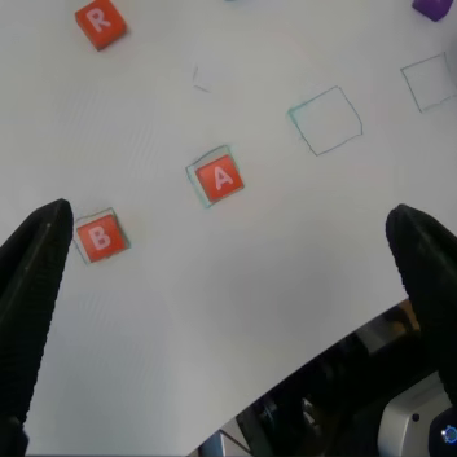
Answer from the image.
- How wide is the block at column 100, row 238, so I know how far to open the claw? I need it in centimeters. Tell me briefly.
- To fit around the block at column 100, row 238, the fingers should spread 3.5cm.
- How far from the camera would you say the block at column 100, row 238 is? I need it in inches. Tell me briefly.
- The camera sees the block at column 100, row 238 at a depth of 13.0in.
